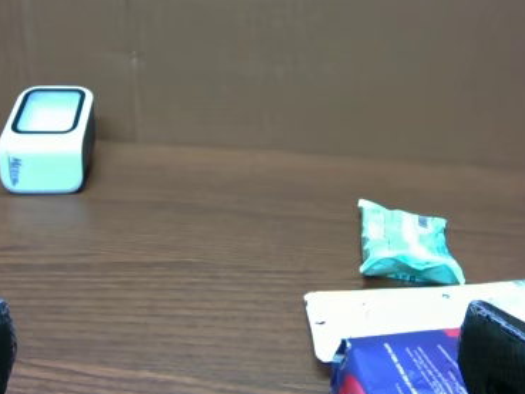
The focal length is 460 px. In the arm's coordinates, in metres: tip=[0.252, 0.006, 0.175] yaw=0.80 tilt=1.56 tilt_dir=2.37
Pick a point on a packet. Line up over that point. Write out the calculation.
Packet: pixel (403, 238)
Spot straight below the gripper: below the picture
Offset right in the picture ≈ 0.157 m
Offset up in the picture ≈ 0.271 m
Picture right, in the arm's axes = (cos(yaw), sin(yaw)) = (cos(0.80), sin(0.80)) = (0.697, 0.717)
Picture up, in the arm's axes = (-sin(yaw), cos(yaw)) = (-0.717, 0.697)
Move = offset right * picture right + offset up * picture up = 0.157 * (0.697, 0.717) + 0.271 * (-0.717, 0.697) = (-0.085, 0.301) m
New position = tip + move = (0.252, 0.006) + (-0.085, 0.301) = (0.167, 0.307) m
Distance to move = sqrt((-0.085)^2 + 0.301^2) = 0.313 m
Lined up already (within 0.02 m)? 0.313 >= 0.02, so no
